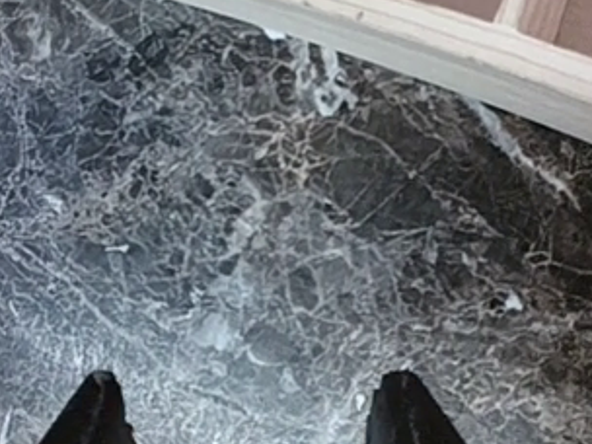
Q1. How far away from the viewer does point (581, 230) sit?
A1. 0.142 m

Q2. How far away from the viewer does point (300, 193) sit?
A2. 0.168 m

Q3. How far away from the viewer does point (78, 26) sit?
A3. 0.198 m

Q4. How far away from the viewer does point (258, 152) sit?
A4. 0.173 m

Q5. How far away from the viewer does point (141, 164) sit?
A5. 0.187 m

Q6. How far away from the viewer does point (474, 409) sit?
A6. 0.151 m

